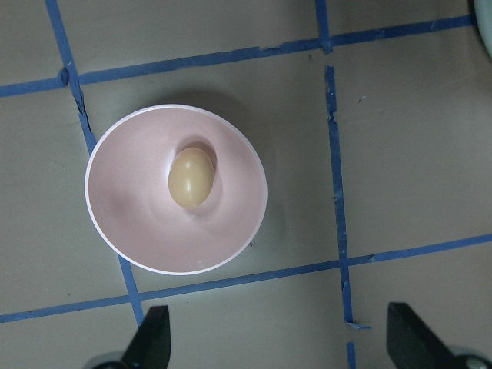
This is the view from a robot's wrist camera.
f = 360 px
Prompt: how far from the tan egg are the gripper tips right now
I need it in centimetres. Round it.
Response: approximately 18 centimetres

